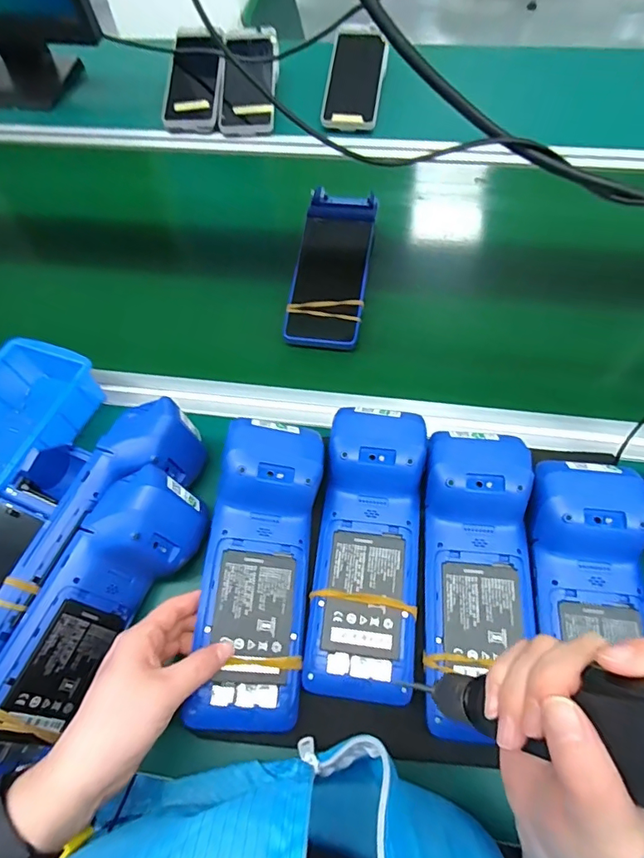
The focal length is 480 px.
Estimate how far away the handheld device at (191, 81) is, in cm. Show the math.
Edges: (199, 29), (186, 132)
Actual span ≈ 16.1 cm
Apparent span = √((199 − 186)² + (132 − 29)²) = 104 px
Depth = focal length × actual span / apparent span = 480 × 16.1 / 104 = 74.3 cm
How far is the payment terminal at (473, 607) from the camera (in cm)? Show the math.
Edges: (478, 434), (476, 743)
Actual span ≈ 24.1 cm
Apparent span = √((478 − 476)² + (743 − 434)²) = 309 px
Depth = focal length × actual span / apparent span = 480 × 24.1 / 309 = 37.4 cm
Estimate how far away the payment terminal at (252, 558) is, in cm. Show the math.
Edges: (282, 423), (237, 731)
Actual span ≈ 24.0 cm
Apparent span = √((282 − 237)² + (731 − 423)²) = 311 px
Depth = focal length × actual span / apparent span = 480 × 24.0 / 311 = 37.0 cm
